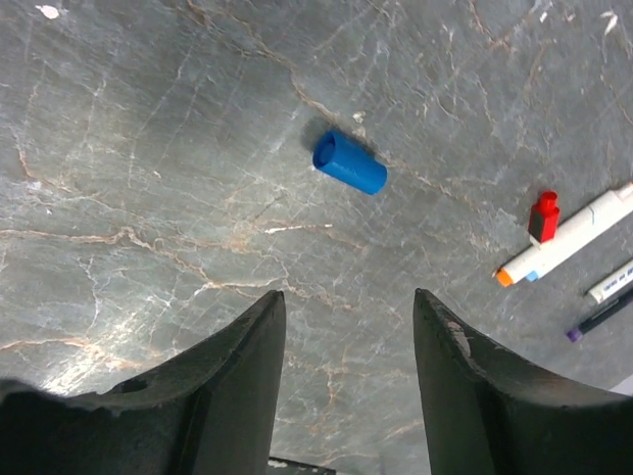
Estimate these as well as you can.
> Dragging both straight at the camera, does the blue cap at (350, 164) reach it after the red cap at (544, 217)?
no
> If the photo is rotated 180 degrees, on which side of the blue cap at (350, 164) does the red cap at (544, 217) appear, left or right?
left
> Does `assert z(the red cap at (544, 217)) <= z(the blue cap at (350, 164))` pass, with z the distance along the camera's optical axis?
no
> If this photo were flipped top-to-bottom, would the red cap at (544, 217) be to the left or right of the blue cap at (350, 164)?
right
